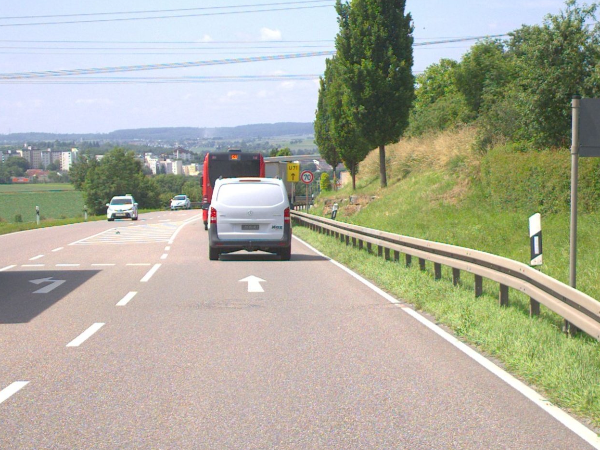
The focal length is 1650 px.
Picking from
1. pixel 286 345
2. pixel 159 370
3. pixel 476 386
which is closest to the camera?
pixel 476 386

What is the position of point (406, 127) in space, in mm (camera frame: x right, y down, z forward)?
(4473, -4079, 69154)

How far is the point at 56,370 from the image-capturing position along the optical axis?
46.6 ft

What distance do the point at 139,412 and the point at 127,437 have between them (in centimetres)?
114

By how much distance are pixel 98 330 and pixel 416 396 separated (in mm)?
6609

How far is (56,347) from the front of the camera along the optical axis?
53.4 ft

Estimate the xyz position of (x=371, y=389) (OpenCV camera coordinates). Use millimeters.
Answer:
(554, 1262, 12730)

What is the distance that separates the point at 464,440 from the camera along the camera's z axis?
10.1m

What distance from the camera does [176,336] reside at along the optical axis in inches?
685

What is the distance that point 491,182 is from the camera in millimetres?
53042

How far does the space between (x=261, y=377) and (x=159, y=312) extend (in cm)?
727

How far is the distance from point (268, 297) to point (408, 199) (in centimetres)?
3625

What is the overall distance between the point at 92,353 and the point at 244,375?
2436 mm

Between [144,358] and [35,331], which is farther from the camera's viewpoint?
[35,331]

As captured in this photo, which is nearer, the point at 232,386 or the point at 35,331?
the point at 232,386

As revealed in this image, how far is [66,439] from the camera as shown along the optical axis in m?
10.2

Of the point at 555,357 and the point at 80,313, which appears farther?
the point at 80,313

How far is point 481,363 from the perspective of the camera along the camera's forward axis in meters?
14.7

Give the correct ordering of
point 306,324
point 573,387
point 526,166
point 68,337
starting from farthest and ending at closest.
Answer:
1. point 526,166
2. point 306,324
3. point 68,337
4. point 573,387

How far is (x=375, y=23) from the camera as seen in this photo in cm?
6831

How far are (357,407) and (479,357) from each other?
369 centimetres

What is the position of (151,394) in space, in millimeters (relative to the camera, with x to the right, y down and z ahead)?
(-1118, 1266, 12430)

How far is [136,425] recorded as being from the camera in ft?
35.4
